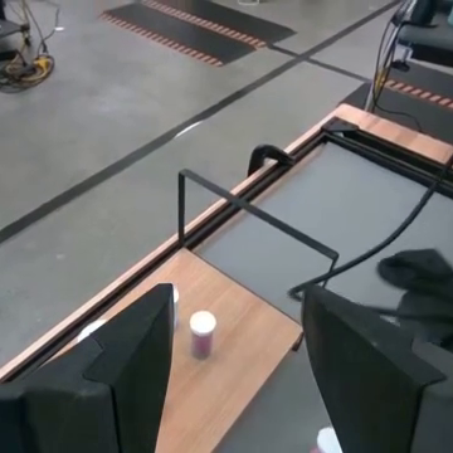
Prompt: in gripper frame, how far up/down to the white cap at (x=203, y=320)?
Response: down 183 mm

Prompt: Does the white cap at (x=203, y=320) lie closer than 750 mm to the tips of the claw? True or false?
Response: true

